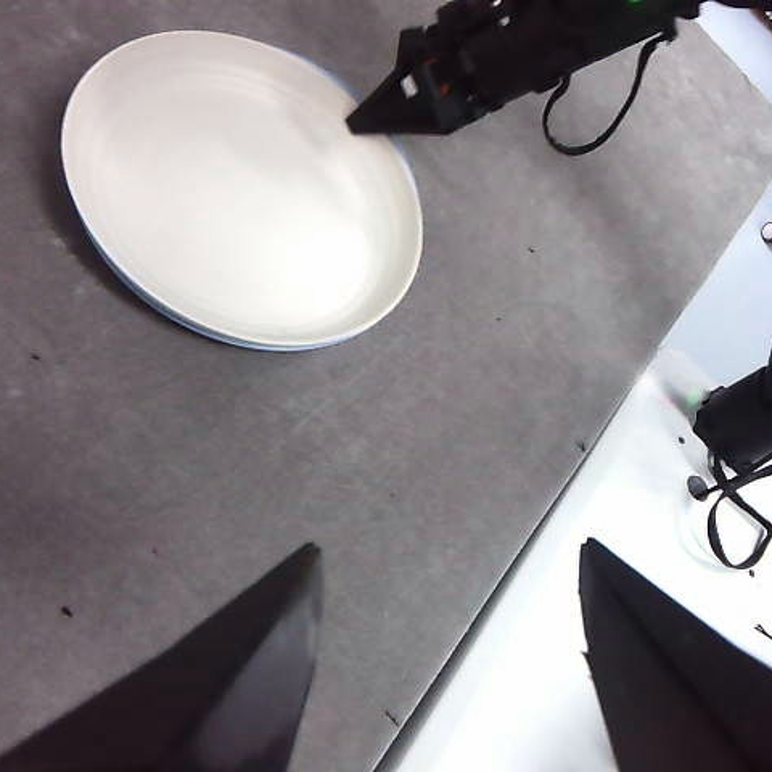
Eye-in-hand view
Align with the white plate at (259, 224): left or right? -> left
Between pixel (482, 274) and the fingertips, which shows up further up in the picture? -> pixel (482, 274)
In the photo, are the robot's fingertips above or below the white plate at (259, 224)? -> below
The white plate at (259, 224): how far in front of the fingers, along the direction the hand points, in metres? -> roughly 0.348 m
